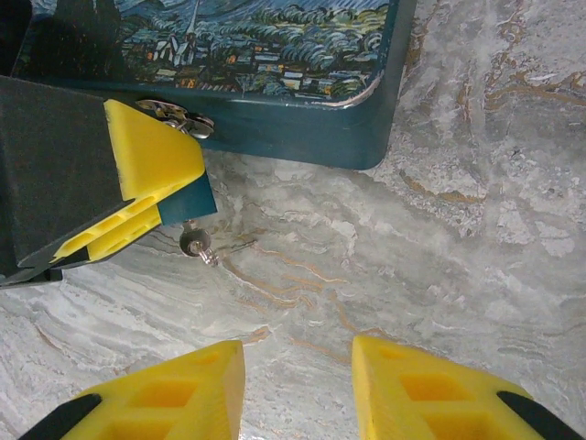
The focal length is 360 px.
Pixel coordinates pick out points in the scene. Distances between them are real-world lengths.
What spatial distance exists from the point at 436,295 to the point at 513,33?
0.132 m

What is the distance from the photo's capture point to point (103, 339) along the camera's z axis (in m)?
0.210

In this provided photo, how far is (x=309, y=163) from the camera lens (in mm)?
190

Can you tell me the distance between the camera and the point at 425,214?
16.9 cm

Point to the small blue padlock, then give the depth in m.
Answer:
(189,198), 0.145 m

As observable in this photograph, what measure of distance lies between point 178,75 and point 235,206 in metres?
0.082

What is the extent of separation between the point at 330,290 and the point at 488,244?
0.244 ft

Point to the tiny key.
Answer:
(199, 247)

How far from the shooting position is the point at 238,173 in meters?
0.201

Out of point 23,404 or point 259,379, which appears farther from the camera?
point 23,404

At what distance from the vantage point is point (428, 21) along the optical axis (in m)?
0.185

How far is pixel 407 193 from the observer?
0.173 meters

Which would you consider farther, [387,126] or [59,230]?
[387,126]

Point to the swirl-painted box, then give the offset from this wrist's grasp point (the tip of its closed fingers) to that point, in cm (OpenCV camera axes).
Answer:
(275,55), offset (-0.8, -9.1, 2.8)

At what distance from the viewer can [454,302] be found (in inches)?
6.24

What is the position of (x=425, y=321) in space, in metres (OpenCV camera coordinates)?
(0.059, 0.046, 0.160)

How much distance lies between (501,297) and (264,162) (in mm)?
132

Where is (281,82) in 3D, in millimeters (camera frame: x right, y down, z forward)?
(-4, -45, 119)

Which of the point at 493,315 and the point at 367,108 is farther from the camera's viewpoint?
the point at 493,315

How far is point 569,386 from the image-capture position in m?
0.141
